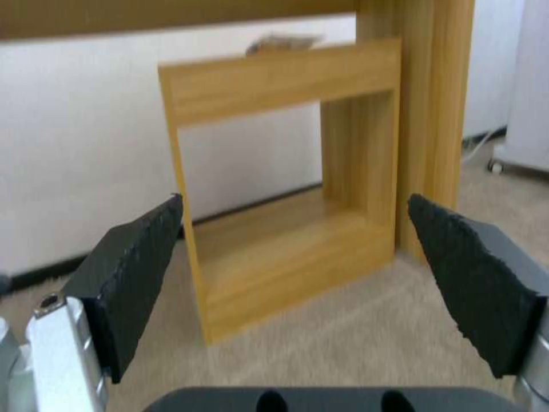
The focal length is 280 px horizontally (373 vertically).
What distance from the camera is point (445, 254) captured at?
0.099 m

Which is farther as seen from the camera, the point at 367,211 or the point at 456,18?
the point at 367,211

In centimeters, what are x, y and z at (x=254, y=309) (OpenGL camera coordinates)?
(-5.4, -20.1, -71.0)

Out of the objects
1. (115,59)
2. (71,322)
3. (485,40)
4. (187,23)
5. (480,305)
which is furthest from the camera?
(485,40)

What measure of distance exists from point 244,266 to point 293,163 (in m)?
0.603

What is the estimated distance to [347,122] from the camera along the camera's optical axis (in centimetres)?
91.0

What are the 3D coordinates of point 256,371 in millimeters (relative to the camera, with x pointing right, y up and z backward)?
(-43, -275, -606)

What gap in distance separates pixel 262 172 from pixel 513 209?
0.970m

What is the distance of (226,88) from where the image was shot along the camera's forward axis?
0.559m

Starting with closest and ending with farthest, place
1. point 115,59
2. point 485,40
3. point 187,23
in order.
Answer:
point 187,23, point 115,59, point 485,40

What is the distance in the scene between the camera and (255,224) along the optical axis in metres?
0.947

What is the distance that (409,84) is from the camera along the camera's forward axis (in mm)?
756

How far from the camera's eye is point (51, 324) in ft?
0.200

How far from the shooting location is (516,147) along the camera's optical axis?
1.207m

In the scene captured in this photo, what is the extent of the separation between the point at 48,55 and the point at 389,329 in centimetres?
113.9

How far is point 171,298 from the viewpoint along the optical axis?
33.15 inches

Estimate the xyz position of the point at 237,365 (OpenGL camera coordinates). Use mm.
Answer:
(-88, -273, -625)

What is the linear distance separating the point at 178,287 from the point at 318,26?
3.047ft

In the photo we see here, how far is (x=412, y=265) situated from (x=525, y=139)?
0.808 m

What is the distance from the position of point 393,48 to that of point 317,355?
585 mm

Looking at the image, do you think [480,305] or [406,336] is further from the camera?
[406,336]

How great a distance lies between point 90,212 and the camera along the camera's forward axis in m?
0.986

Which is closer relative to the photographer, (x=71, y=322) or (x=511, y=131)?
(x=71, y=322)
